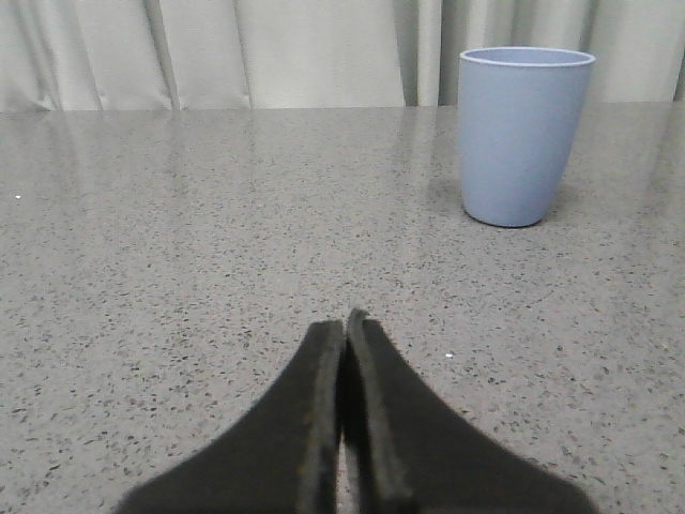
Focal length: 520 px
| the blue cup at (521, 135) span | 12.0 centimetres |
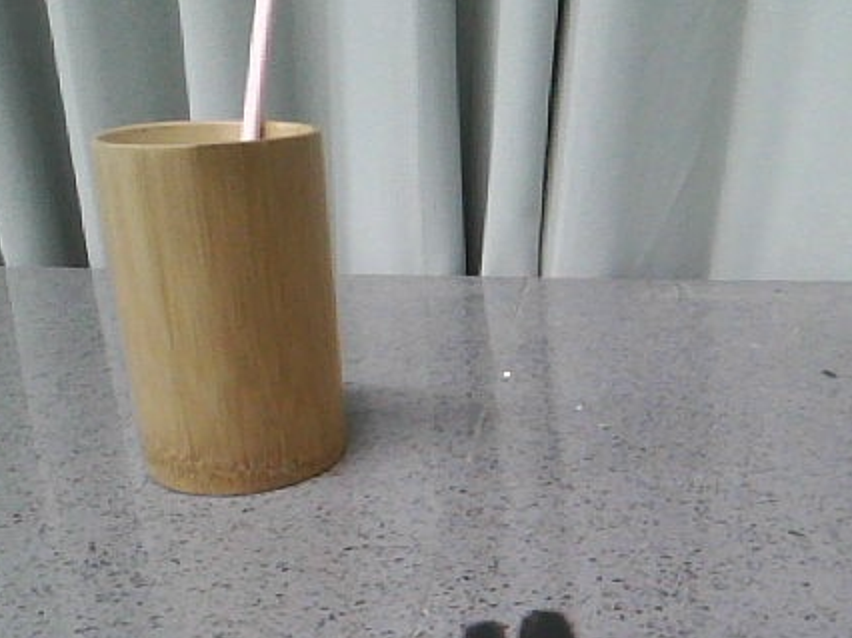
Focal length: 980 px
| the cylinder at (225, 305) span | 14.7 centimetres |
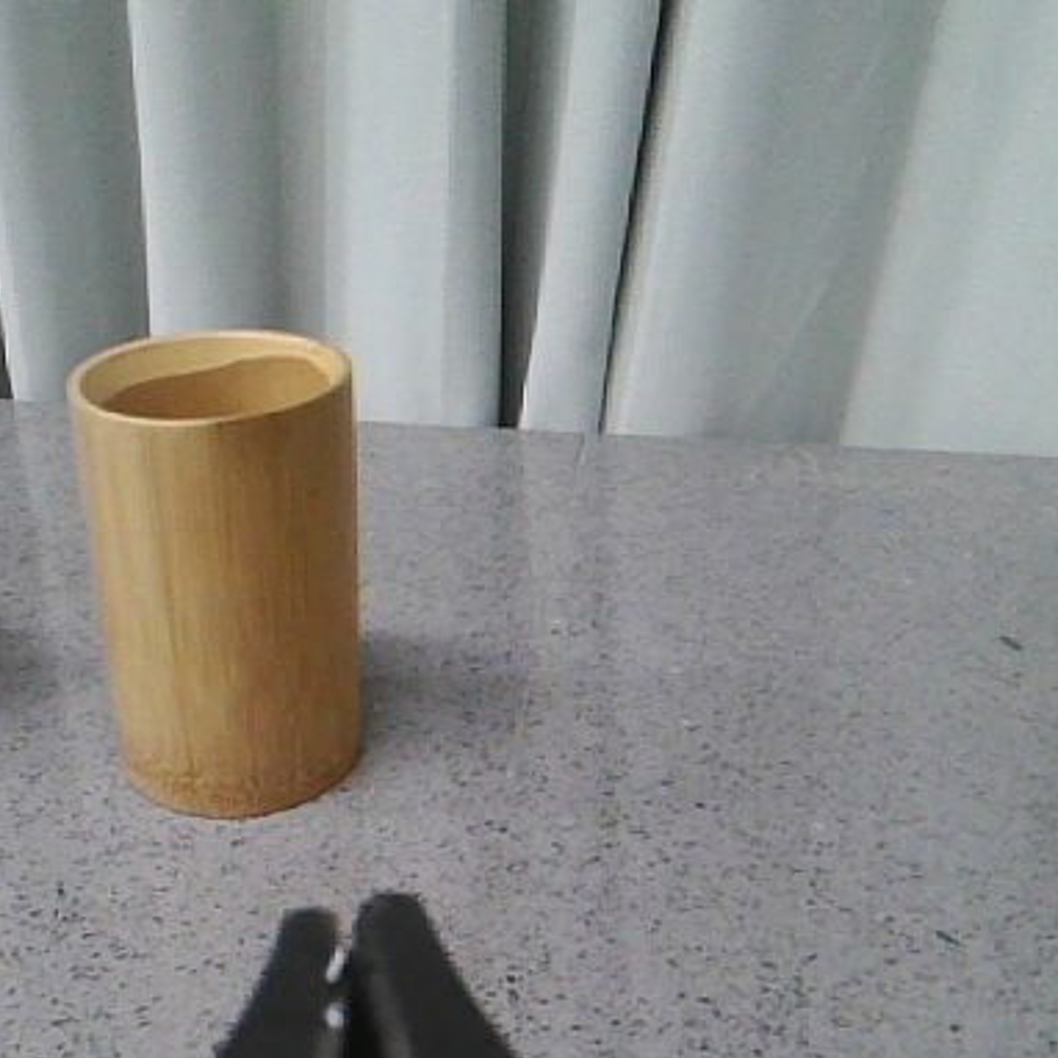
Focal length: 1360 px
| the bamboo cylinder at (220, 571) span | 14.7 centimetres |
